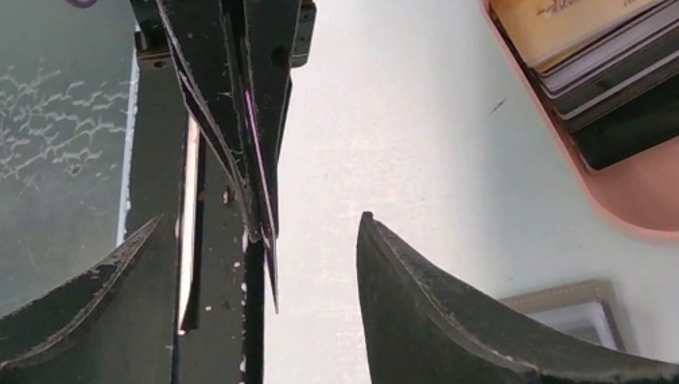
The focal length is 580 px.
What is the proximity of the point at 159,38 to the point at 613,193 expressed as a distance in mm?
250

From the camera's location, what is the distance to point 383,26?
421mm

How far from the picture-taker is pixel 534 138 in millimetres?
360

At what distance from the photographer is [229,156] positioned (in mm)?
225

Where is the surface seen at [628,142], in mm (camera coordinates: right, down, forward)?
(152, -27, 326)

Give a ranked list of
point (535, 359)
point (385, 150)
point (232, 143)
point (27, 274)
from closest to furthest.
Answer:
point (535, 359) < point (232, 143) < point (385, 150) < point (27, 274)

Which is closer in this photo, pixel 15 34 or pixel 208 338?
pixel 208 338

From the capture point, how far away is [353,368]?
1.213 feet

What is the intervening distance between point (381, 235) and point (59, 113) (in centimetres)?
51.0

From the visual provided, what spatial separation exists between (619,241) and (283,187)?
21.3 centimetres

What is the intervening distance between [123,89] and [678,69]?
42.2 centimetres

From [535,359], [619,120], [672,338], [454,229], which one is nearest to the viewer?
[535,359]

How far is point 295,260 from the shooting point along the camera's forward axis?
40.4 cm

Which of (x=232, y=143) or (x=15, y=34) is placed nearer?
(x=232, y=143)

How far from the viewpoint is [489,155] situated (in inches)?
14.49

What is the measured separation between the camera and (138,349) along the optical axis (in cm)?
10.5

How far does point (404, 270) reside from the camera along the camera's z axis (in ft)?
0.355

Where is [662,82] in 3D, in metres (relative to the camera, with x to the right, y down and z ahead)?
(0.168, -0.058, 0.323)

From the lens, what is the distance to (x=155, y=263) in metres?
0.119

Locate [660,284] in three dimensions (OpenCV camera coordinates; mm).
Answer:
(161, 47, 317)

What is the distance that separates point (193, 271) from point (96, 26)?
290 millimetres

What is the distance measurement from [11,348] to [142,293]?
4.0cm

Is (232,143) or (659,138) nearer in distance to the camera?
(232,143)
